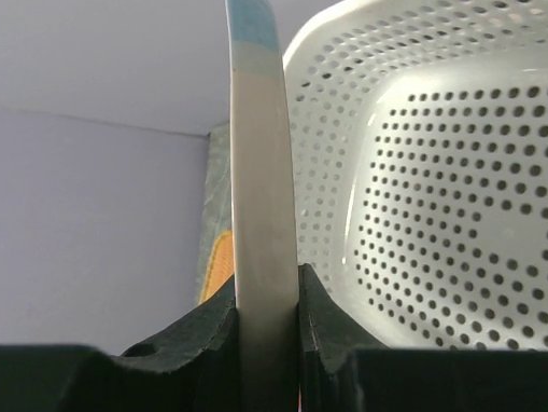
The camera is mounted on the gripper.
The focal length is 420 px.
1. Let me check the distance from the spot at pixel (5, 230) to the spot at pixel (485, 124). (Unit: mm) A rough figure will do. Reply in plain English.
My estimate is 694 mm.
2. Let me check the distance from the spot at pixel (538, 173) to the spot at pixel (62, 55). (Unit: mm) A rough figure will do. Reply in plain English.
My estimate is 434 mm.
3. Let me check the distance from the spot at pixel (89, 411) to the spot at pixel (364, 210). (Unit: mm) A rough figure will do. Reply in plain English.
My estimate is 327 mm.
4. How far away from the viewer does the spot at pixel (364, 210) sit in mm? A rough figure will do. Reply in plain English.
It's roughly 348 mm from the lens.
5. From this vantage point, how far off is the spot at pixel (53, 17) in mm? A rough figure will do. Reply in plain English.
I'd estimate 356 mm.
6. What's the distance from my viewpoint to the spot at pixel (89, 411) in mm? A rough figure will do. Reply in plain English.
Roughly 35 mm from the viewpoint.
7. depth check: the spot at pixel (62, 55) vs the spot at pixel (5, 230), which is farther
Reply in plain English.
The spot at pixel (5, 230).
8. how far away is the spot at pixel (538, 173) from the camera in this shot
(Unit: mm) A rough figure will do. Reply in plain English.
About 224 mm.
